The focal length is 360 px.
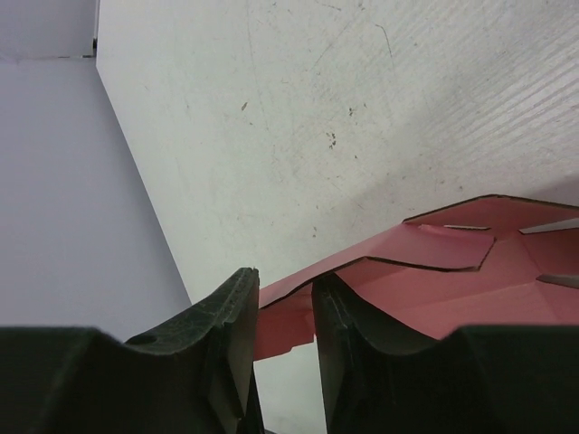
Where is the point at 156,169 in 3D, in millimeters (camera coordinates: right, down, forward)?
(-212, -75, 573)

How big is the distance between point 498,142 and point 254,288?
12.7cm

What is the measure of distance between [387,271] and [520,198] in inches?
2.96

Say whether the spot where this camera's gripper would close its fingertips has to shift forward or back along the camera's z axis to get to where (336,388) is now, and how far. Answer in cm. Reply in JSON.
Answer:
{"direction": "back", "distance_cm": 6.7}

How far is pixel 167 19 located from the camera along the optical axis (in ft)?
1.276

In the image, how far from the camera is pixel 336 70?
223 millimetres

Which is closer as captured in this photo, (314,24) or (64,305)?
(314,24)

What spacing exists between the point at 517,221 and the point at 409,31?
10.6 centimetres

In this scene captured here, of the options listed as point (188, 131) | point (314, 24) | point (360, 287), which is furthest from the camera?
point (188, 131)

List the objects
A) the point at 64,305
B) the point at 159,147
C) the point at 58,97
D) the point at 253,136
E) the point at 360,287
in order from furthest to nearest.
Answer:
1. the point at 58,97
2. the point at 64,305
3. the point at 159,147
4. the point at 253,136
5. the point at 360,287

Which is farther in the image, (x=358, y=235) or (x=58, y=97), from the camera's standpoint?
(x=58, y=97)

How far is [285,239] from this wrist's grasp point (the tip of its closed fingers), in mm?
176

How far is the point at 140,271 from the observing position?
2.106 ft

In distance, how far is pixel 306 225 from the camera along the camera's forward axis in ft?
0.963

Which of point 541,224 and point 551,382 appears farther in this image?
point 541,224

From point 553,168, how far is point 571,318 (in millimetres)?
65

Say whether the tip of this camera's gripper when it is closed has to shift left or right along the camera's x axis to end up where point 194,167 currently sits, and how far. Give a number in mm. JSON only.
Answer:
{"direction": "left", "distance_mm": 113}

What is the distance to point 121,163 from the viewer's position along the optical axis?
26.88 inches

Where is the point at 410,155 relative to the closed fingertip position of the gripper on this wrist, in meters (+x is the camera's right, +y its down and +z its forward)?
(0.071, -0.053, 0.049)

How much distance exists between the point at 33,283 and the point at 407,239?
1.996 ft

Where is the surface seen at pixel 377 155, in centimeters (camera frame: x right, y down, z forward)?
(5.5, -3.7, 21.6)

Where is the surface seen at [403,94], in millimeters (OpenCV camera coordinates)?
(62, -65, 190)

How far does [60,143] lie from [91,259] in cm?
22.2

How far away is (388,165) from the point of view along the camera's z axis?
0.211 meters

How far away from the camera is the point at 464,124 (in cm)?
16.9

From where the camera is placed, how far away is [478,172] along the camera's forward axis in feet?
0.560

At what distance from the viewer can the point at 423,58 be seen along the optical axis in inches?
6.94
